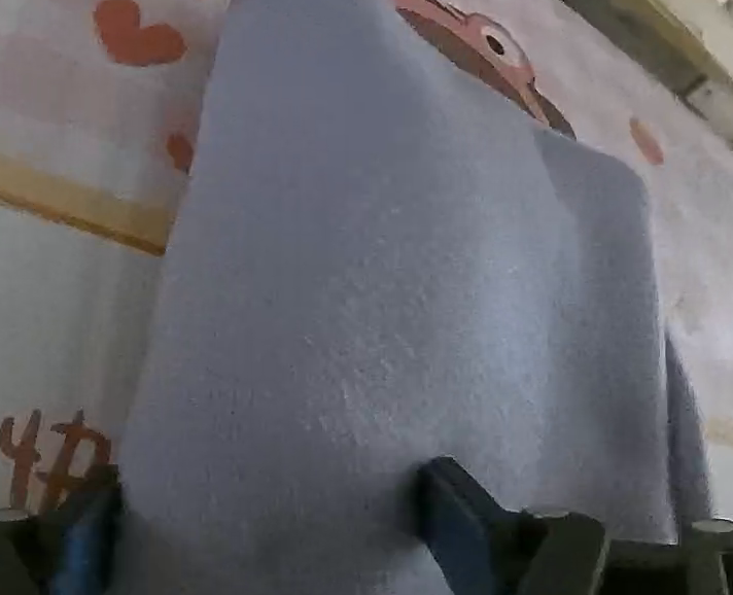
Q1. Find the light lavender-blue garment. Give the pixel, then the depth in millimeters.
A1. (384,305), 159 millimeters

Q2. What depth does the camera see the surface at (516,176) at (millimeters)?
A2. 218 millimeters

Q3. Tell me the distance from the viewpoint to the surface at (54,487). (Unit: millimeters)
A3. 159 millimeters

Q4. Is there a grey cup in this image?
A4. no

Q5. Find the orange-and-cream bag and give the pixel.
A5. not in this picture

